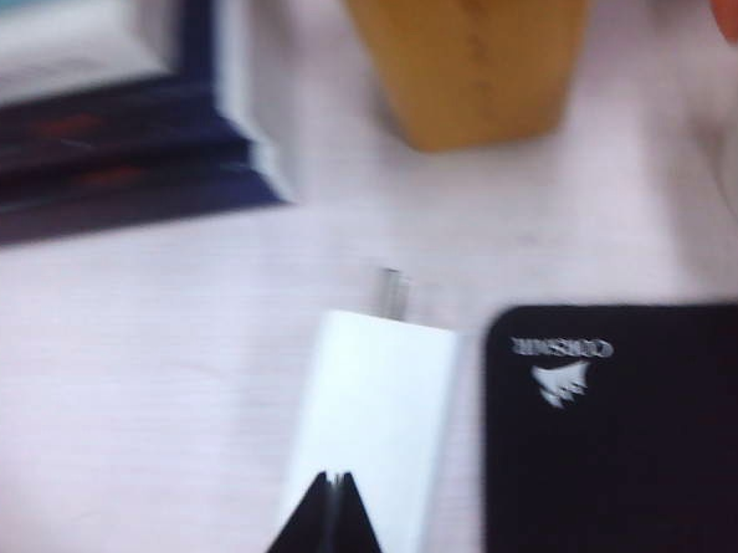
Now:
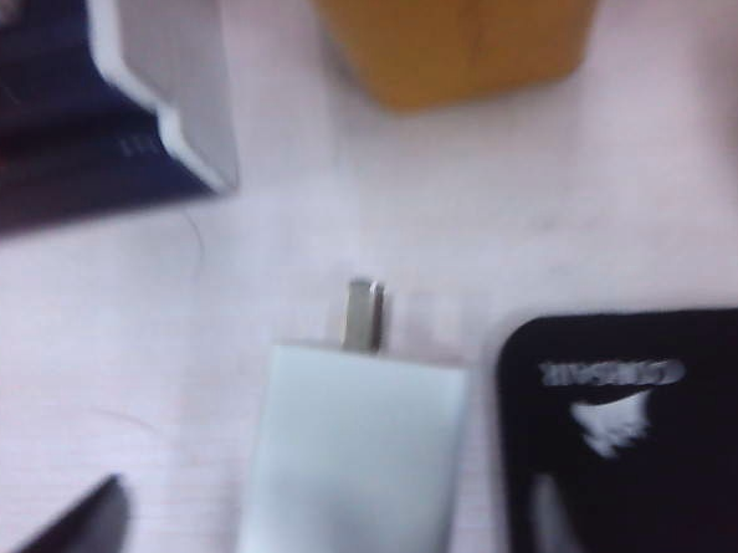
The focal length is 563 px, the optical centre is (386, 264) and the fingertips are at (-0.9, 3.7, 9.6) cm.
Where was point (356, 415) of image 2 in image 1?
[382, 357]
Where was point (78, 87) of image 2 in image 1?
[207, 123]
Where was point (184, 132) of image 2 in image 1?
[278, 161]
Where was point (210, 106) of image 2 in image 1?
[290, 140]
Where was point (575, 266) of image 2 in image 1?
[544, 270]
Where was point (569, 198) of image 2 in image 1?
[544, 221]
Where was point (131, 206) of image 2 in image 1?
[222, 210]
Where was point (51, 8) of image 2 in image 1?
[199, 67]
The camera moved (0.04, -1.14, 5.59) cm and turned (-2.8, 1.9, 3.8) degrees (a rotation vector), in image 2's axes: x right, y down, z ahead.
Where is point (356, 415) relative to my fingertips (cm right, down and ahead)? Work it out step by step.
Same point in image 1: (382, 357)
Lens distortion: small
With the camera's turn undone = (382, 357) rotated by (2.8, -1.9, -3.8) degrees = (369, 330)
Disparity in y = 330 − 415 = -85 px
Pixels from centre = 330 − 264 = 66 px
Depth = (focal length × move down − pixels from centre × move ahead) ÷ disparity = (563 × (-1.14) − 66 × 5.59) ÷ (-85) = (-641.82 − 368.94) ÷ (-85) = -1010.76 ÷ (-85) = 11.9 cm
Right of the camera = (x − centre x) × depth ÷ focal length = (356 − 386) × 11.9 ÷ 563 = -0.6 cm
Down from the camera = (y − centre y) × depth ÷ focal length = (415 − 264) × 11.9 ÷ 563 = 3.2 cm
From the fingertips = (right, down, depth) − fingertips = (-0.6, 3.2, 11.9) − (-0.9, 3.7, 9.6) = (0.3, -0.5, 2.3) cm
If I closed now, would that point be between the fingertips? no
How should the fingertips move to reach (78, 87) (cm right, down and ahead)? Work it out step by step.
Same point in image 1: (207, 123)
Lens distortion: small
With the camera's turn undone = (207, 123) rotated by (2.8, -1.9, -3.8) degrees = (174, 105)
Disparity in x = 174 − 78 = 96 px
Pixels from centre = 174 − 386 = -212 px
Depth = (focal length × move right − pixels from centre × move ahead) ÷ disparity = (563 × 0.04 − (-212) × 5.59) ÷ 96 = (22.52 − (-1185.08)) ÷ 96 = 1207.6 ÷ 96 = 12.6 cm
Right of the camera = (x − centre x) × depth ÷ focal length = (78 − 386) × 12.6 ÷ 563 = -6.9 cm
Down from the camera = (y − centre y) × depth ÷ focal length = (87 − 264) × 12.6 ÷ 563 = -4.0 cm
From the fingertips = (right, down, depth) − fingertips = (-6.9, -4.0, 12.6) − (-0.9, 3.7, 9.6) = (-6.0, -7.7, 3.0) cm
If I closed now, would that point be between the fingertips? no
